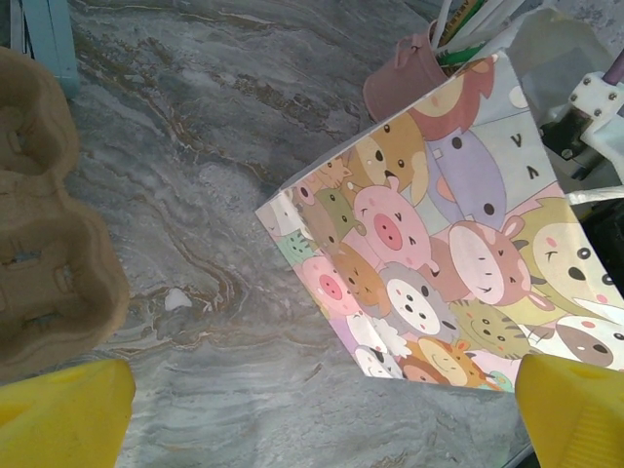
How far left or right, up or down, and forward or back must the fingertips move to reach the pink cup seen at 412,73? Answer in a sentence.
Move the gripper 106 mm to the right, 50 mm up and 413 mm forward.

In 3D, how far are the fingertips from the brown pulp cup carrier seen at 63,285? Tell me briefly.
Roughly 256 mm.

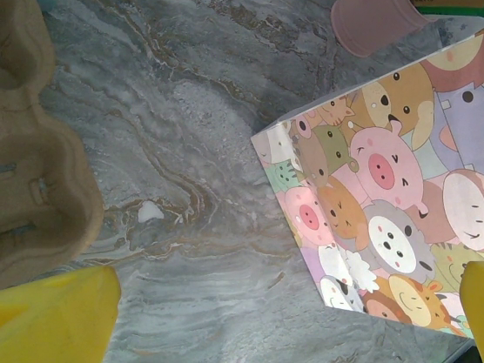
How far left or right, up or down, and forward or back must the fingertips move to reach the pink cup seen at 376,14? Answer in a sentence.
Move the gripper 112 mm to the right, 46 mm up and 396 mm forward.

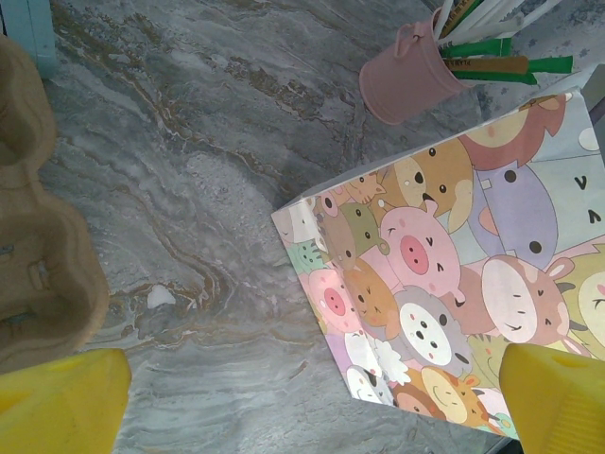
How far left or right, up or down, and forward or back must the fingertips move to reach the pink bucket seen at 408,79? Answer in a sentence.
Move the gripper 112 mm to the right, 42 mm up and 392 mm forward.

